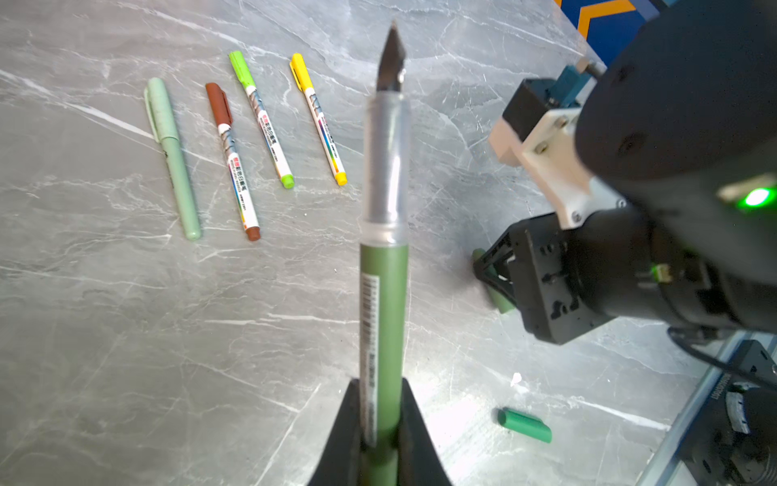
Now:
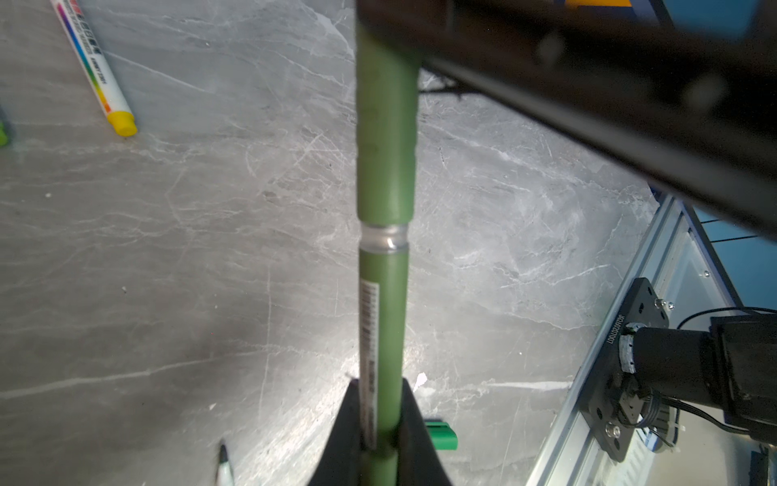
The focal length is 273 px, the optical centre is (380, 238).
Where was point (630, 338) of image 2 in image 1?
[739, 396]
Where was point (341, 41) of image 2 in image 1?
[454, 129]
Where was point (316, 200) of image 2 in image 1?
[439, 231]
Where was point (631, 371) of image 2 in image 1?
[745, 431]
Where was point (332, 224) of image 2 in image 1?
[449, 248]
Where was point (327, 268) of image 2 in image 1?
[446, 277]
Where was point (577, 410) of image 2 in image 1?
[679, 457]
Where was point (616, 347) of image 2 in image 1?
[723, 404]
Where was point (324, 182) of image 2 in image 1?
[444, 219]
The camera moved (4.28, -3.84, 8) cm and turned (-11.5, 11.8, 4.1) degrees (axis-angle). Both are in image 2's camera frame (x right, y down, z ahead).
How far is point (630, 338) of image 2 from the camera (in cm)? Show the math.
Match in image 1: (739, 396)
Lens distortion: small, but non-square pixels can throw off triangulation
Estimated depth ≈ 28.7 cm
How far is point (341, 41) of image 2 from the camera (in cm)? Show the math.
Match in image 1: (454, 129)
Lens distortion: small, but non-square pixels can throw off triangulation
Estimated depth ≈ 21.4 cm
